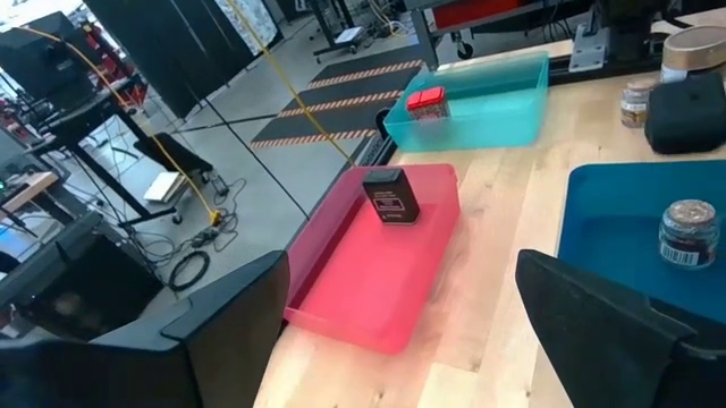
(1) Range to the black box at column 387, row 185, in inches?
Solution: The depth is 19.6 in.
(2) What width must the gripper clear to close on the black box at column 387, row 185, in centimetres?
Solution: Roughly 6.1 cm.
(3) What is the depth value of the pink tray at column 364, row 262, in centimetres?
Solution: I'd say 51.5 cm.
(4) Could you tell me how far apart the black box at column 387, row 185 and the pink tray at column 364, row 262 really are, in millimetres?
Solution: About 112 mm, straight-line.
